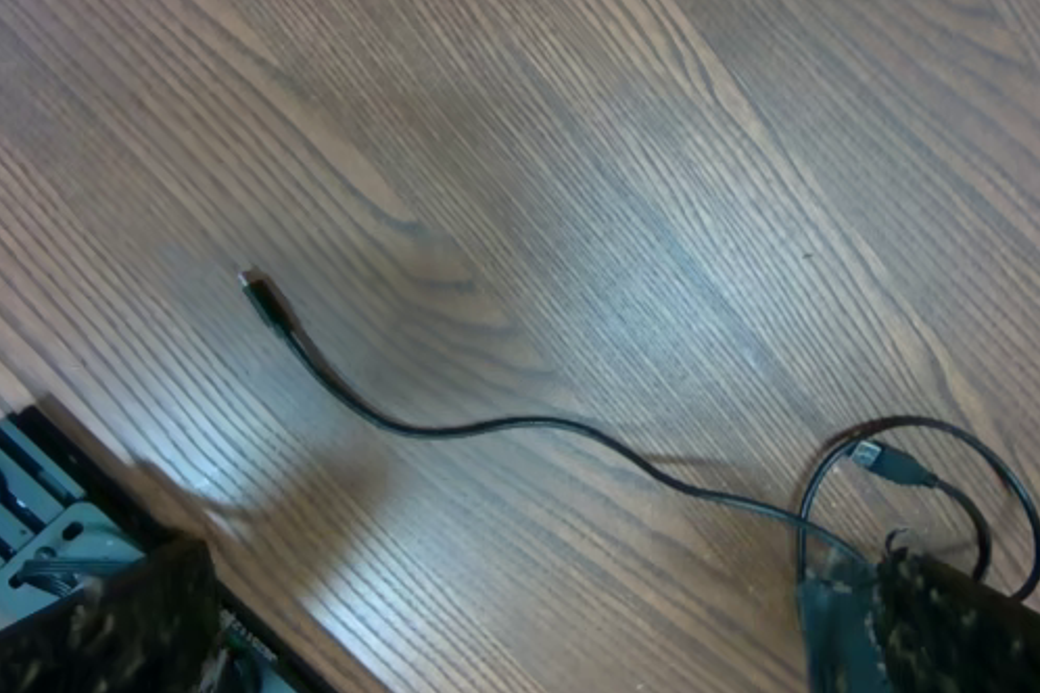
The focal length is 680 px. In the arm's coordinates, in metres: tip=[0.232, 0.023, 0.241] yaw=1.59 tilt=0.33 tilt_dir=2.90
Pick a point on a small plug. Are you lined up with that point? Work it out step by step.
Small plug: at (882, 460)
Going straight down, the gripper lands at: (507, 337)
Error right in the picture ≈ 0.200 m
Error up in the picture ≈ -0.066 m
Picture right, in the arm's axes = (cos(yaw), sin(yaw)) = (cos(1.59), sin(1.59)) = (-0.019, 1.000)
Picture up, in the arm's axes = (-sin(yaw), cos(yaw)) = (-1.000, -0.019)
Move = error right × picture right + error up × picture up = 0.200 × (-0.019, 1.000) + (-0.066) × (-1.000, -0.019) = (0.062, 0.201) m
Goal = tip + move = (0.232, 0.023) + (0.062, 0.201) = (0.294, 0.224) m
Distance to move = √(0.062² + 0.201²) = 0.210 m
Lined up (within 0.02 m)? 0.210 ≥ 0.02, so no
